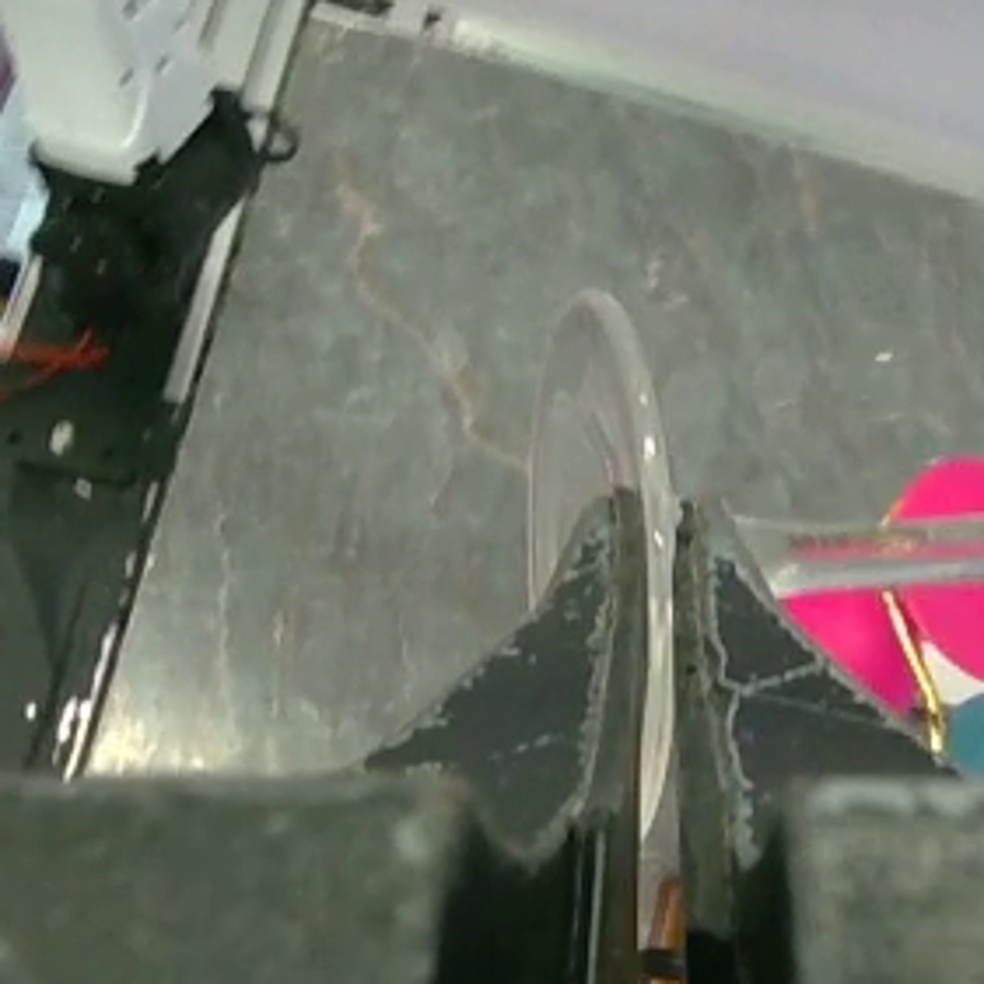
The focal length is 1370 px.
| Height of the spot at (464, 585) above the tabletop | 0.000 m |
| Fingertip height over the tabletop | 0.489 m |
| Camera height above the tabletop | 0.618 m |
